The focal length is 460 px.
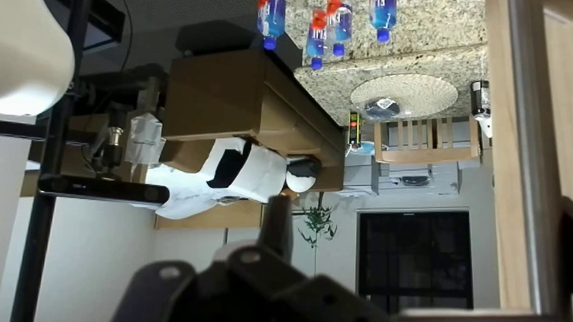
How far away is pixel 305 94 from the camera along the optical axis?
12.415 ft

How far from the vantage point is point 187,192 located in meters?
4.664

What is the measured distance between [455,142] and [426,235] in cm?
311.3

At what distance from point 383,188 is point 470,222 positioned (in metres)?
0.999

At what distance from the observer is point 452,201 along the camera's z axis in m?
4.780

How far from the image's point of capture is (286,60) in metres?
3.362

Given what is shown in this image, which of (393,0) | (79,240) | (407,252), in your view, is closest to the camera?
(393,0)

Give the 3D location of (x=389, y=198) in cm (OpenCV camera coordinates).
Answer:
(118.5, 43.4, 515.7)

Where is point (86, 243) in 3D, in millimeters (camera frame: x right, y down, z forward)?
(-1938, 807, 4663)

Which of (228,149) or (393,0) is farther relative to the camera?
(228,149)

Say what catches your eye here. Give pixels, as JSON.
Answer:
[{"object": "standoff post", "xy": [562, 5]}]

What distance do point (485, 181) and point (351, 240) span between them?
162.5cm

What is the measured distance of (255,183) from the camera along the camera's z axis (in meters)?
4.226

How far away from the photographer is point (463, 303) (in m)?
4.532

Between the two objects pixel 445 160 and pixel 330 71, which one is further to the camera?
pixel 445 160

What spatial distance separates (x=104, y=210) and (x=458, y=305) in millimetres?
3785

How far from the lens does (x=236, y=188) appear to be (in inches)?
158.95

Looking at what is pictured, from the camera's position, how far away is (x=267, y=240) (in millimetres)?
126
